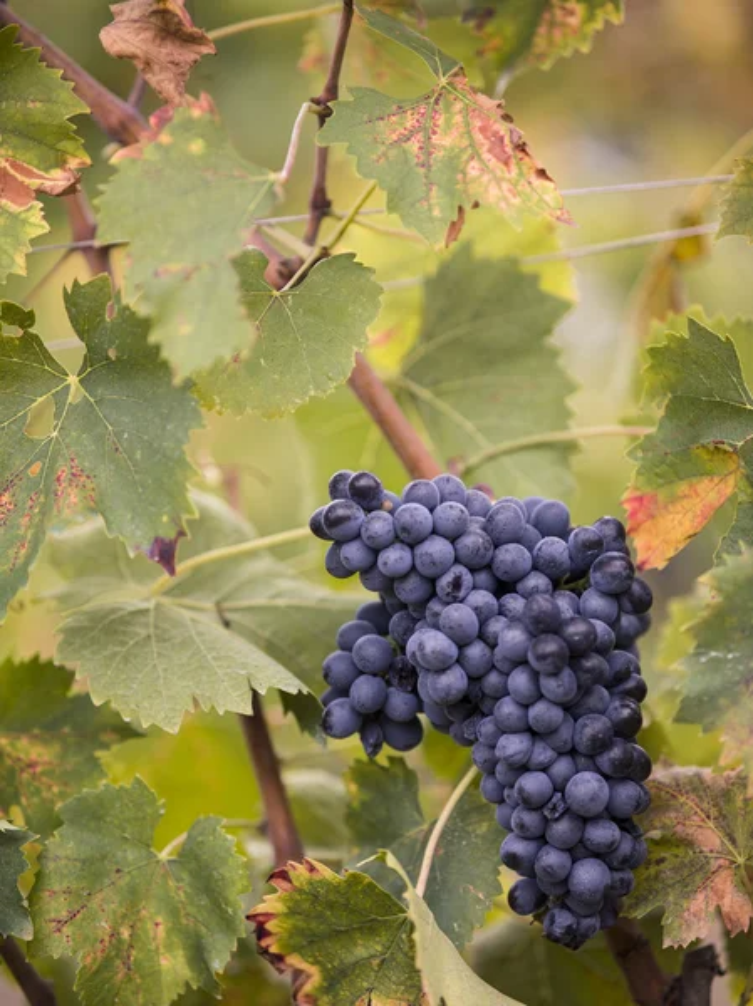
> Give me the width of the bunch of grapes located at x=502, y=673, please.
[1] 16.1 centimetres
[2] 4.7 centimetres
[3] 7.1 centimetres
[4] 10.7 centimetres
4
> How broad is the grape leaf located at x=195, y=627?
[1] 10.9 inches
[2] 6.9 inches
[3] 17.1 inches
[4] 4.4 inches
4
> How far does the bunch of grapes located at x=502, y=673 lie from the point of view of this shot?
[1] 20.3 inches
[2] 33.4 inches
1
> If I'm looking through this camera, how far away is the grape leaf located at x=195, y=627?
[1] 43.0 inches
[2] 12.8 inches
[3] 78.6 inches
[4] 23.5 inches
4
